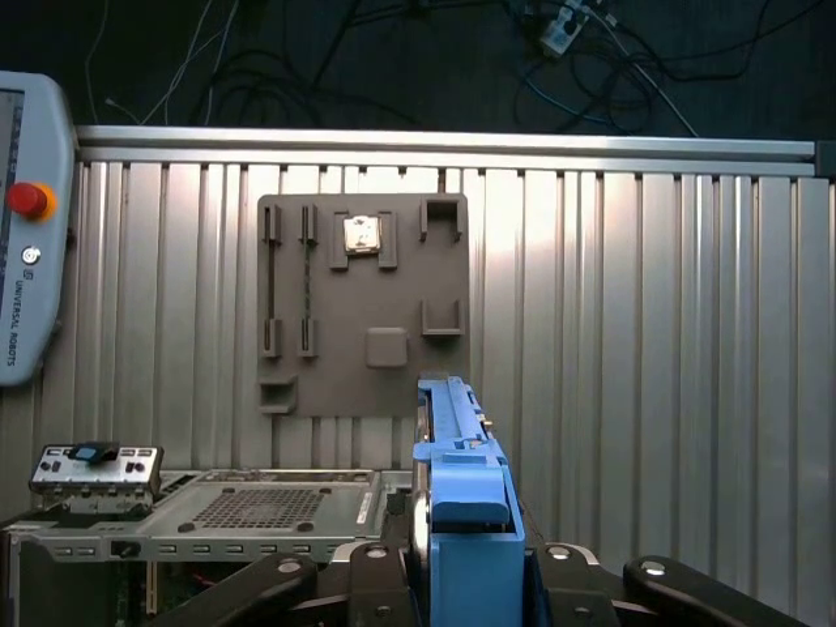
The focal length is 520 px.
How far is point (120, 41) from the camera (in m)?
1.36
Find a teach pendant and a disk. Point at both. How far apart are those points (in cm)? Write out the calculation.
Teach pendant: pixel (28, 235), depth: about 47.7 cm
Disk: pixel (463, 503), depth: about 10.7 cm
Offset across the image: about 39.1 cm
Depth offset = 47.7 - 10.7 = 37.0 cm
Straight-line distance = sqrt(offset across the image^2 + depth offset^2) = sqrt(39.1^2 + 37.0^2) = 53.8 cm
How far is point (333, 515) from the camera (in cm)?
37.8
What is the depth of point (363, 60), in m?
1.36
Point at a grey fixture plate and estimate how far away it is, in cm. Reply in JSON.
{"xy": [365, 302], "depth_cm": 50.6}
